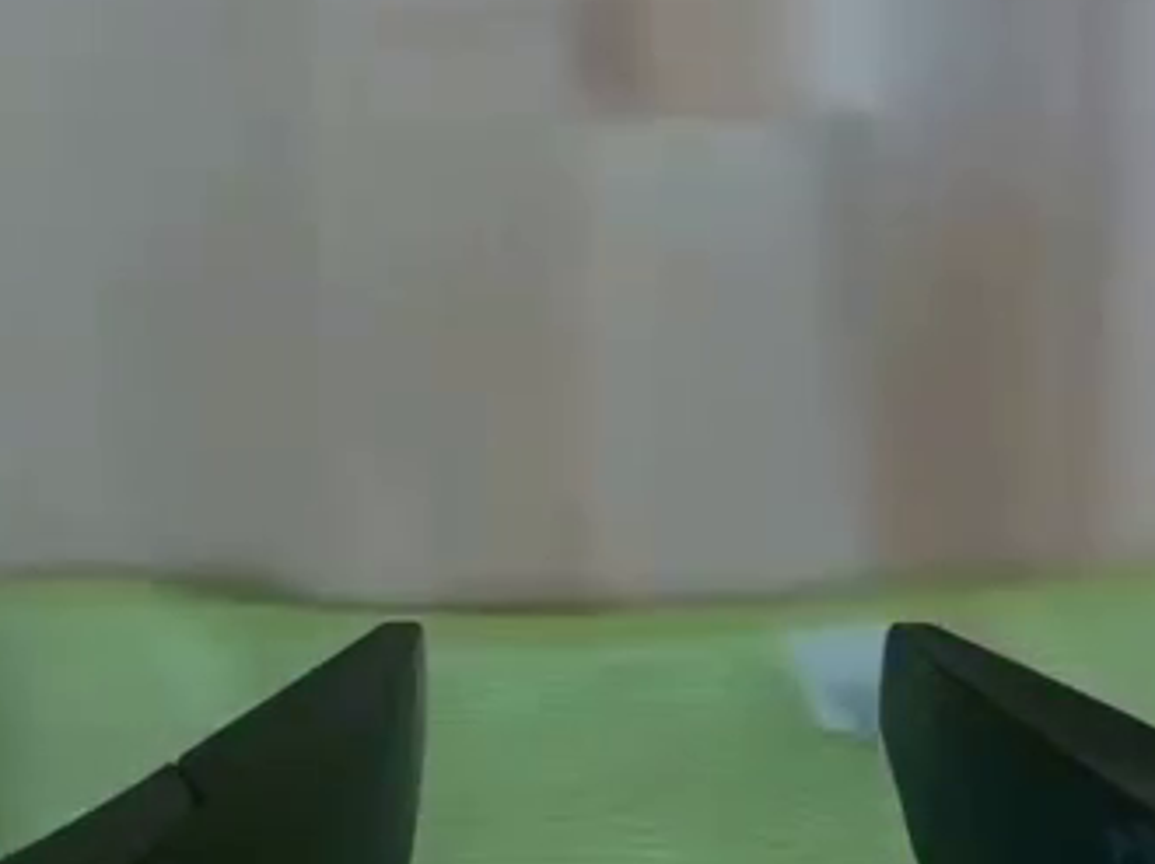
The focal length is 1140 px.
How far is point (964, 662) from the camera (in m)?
0.094
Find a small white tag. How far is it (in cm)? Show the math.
Pixel: (834, 652)
Edges: (838, 627), (838, 729)
Size in pixels = 729 - 627 = 102 px
True size: about 1.8 cm
Depth = focal length * true size / size in pixels = 1140 * 1.8 / 102 = 20.1 cm
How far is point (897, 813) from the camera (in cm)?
19.6
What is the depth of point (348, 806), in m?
0.079
